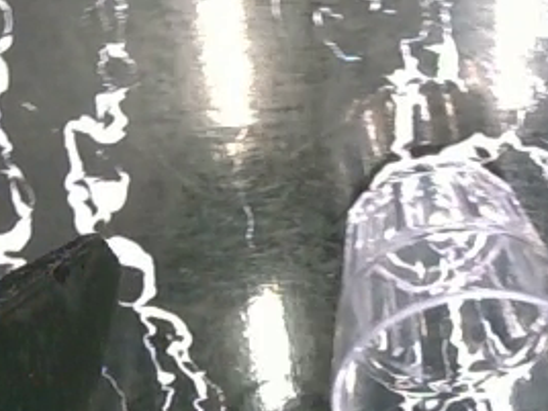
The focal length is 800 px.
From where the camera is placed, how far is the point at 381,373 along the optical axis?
0.279m

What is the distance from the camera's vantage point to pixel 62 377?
0.126 meters

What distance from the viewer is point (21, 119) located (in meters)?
0.293

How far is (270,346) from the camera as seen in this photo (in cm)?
35.3

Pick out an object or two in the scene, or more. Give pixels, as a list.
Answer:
- small clear glass tumbler [465,317]

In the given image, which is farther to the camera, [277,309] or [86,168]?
[277,309]

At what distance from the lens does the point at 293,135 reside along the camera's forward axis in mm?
293

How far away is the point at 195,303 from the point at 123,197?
58mm

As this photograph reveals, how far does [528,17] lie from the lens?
0.262 m

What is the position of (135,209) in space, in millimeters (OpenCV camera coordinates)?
(-52, 1, 314)

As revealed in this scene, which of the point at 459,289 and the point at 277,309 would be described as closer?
the point at 459,289

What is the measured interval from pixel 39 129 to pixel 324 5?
112 mm

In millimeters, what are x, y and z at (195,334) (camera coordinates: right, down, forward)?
(-33, 54, 350)

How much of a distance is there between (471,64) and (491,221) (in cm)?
5.7

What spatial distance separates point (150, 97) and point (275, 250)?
0.264 ft

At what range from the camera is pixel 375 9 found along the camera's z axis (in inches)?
10.38

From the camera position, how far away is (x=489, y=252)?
0.239 meters
